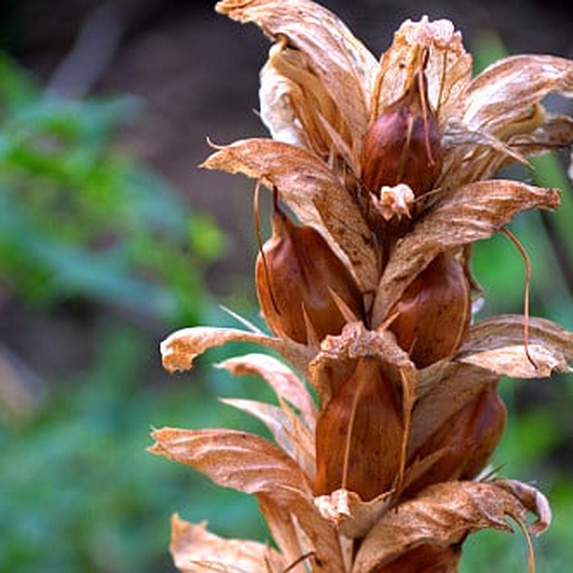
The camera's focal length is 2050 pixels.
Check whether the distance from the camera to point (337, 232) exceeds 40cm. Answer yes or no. no
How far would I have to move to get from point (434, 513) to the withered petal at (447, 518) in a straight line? ~0.2cm
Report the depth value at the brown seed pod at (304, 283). ~25.3cm
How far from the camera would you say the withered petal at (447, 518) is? ~24.9cm
